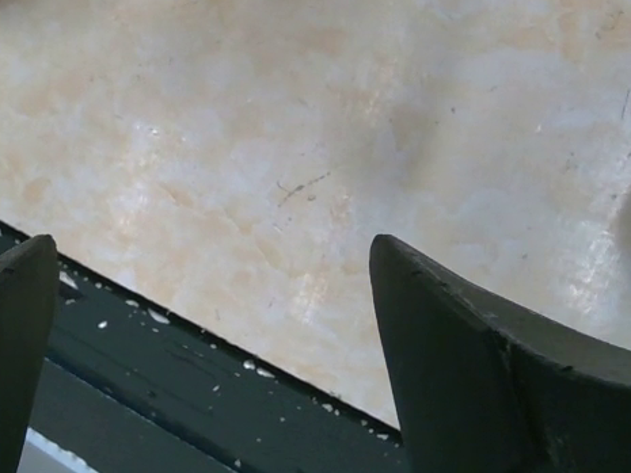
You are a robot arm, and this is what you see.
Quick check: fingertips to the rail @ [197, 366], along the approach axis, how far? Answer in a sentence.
Looking down the gripper's axis, the fingertips are behind the rail @ [197, 366] by 46 mm.

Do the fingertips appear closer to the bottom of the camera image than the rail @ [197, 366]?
No.

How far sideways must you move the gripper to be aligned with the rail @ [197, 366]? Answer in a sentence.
The left-right offset of the rail @ [197, 366] with respect to the end effector is 14 mm to the left.

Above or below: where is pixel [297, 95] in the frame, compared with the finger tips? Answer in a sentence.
In the frame, pixel [297, 95] is above the finger tips.

